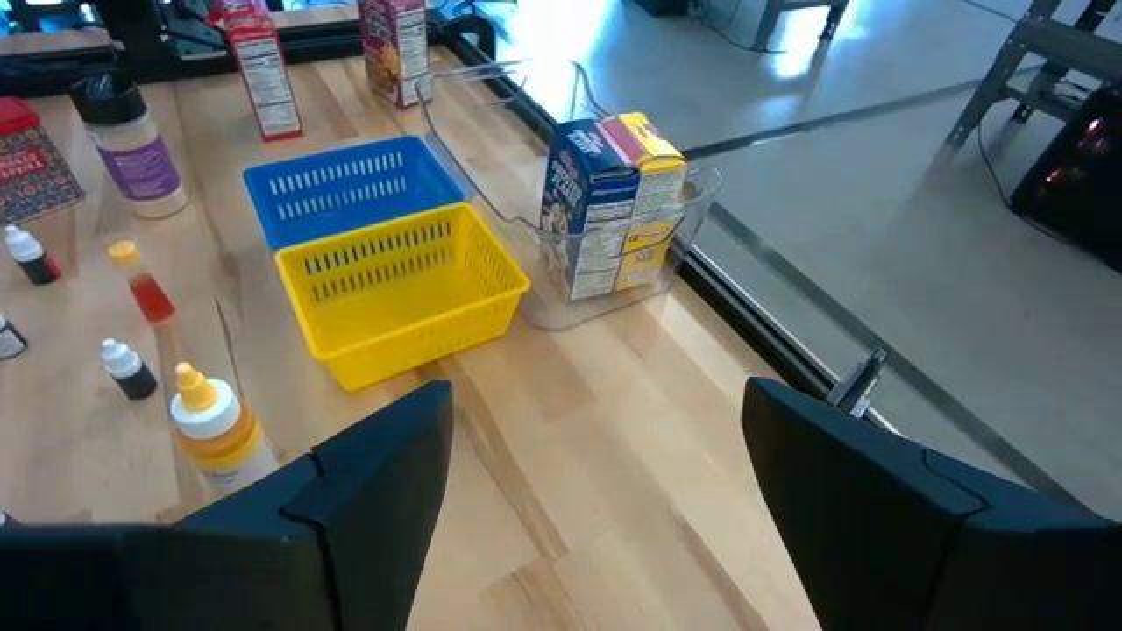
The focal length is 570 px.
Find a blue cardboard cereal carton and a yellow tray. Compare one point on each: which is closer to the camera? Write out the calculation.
Blue cardboard cereal carton: pixel (614, 167), depth ≈ 38.9 cm
Yellow tray: pixel (407, 286), depth ≈ 46.7 cm
Compare the depths: 38.9 < 46.7
Closer to the camera: blue cardboard cereal carton
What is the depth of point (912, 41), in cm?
353.6
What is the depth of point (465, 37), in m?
0.80
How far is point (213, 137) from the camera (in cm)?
60.1
